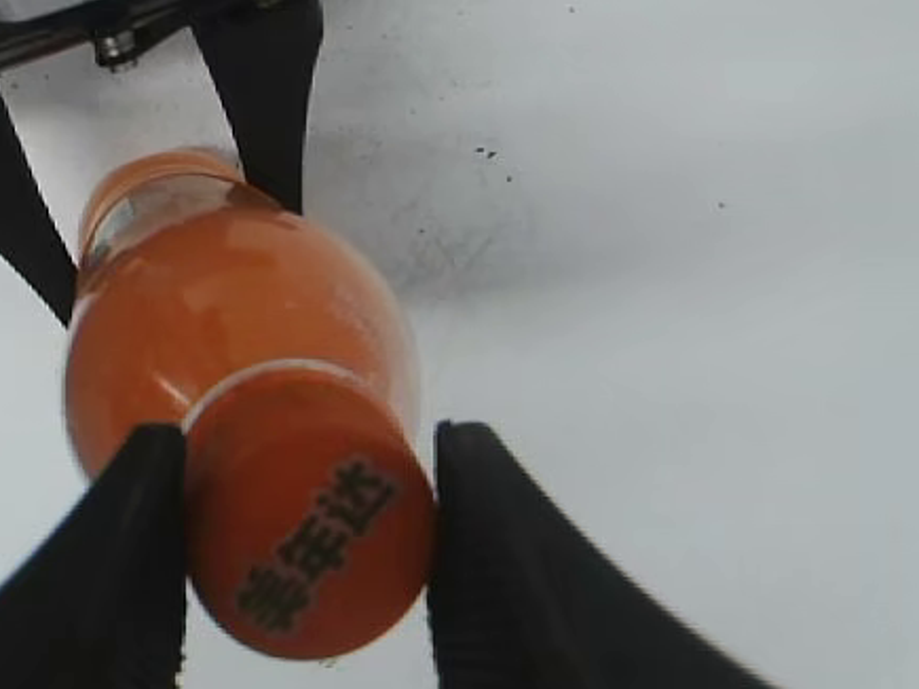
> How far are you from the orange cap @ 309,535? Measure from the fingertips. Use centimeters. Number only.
1.4
